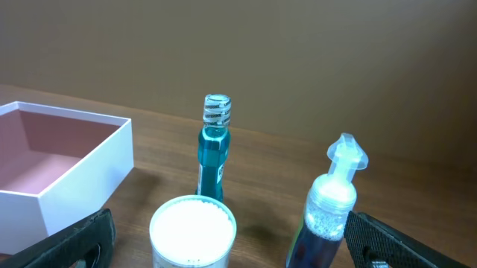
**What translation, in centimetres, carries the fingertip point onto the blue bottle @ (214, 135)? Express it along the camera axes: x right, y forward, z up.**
[-2.5, 18.0, 3.3]

